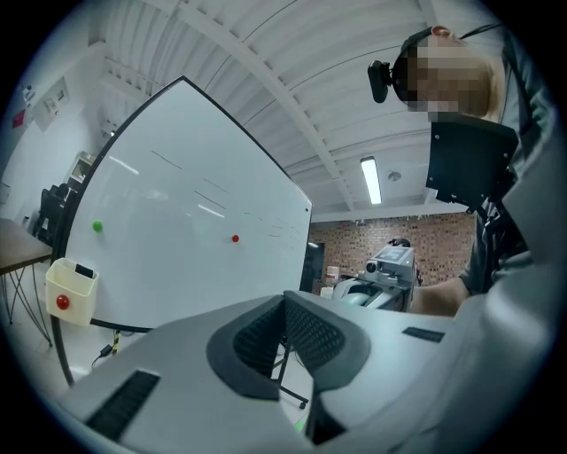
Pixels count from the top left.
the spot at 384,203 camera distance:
320.6 centimetres
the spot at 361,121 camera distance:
154.0 centimetres
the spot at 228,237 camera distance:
59.5 centimetres
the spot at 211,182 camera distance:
52.8 centimetres
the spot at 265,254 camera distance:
79.6 centimetres
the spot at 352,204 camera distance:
351.3 centimetres
